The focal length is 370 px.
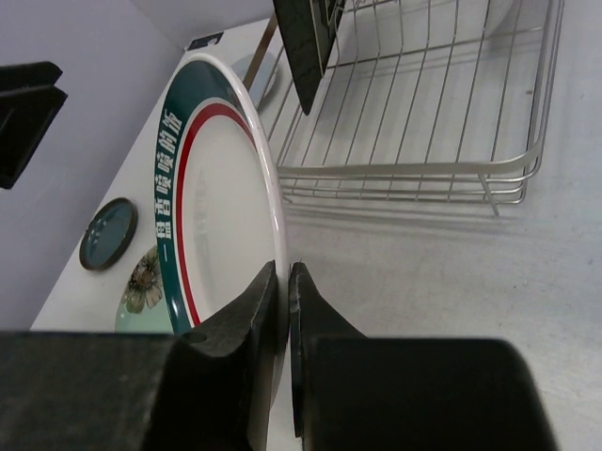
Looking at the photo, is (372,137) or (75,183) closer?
(372,137)

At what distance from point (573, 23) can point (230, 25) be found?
615 mm

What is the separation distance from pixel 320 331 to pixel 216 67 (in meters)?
0.132

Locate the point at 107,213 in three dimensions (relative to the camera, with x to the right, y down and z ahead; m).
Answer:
(-0.358, -0.032, 0.677)

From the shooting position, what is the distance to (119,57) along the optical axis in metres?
0.770

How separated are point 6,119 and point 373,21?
1.546 ft

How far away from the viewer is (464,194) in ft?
1.154

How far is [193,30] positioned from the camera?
80.6cm

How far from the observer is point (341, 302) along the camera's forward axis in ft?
1.221

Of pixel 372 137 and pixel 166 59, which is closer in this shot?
pixel 372 137

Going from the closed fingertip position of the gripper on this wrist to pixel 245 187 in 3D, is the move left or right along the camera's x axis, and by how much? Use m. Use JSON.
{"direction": "left", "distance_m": 0.024}

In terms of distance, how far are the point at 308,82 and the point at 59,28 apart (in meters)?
0.566

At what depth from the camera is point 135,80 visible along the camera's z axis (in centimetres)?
80.2

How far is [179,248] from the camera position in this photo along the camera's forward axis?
0.269 meters

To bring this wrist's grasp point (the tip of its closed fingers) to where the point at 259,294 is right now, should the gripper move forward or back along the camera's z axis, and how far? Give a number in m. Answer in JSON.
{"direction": "back", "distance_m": 0.042}

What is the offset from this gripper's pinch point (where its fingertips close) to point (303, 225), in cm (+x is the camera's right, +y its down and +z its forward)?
(0.9, -2.4, 29.1)

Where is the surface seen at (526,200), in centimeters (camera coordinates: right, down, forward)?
(19.8, -2.7, 32.1)

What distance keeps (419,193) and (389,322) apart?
0.132 meters

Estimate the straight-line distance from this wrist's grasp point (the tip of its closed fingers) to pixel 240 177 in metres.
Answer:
0.079

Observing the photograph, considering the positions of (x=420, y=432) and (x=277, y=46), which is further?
(x=277, y=46)

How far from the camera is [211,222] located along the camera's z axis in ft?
0.779

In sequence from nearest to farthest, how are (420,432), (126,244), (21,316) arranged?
(420,432)
(126,244)
(21,316)

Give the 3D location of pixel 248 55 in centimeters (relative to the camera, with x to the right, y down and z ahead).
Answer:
(-9.2, -30.6, 63.8)

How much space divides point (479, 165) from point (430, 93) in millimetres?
220

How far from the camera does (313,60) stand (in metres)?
0.408

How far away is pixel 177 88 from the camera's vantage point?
21.6 cm

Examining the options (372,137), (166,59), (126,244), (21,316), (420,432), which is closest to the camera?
(420,432)
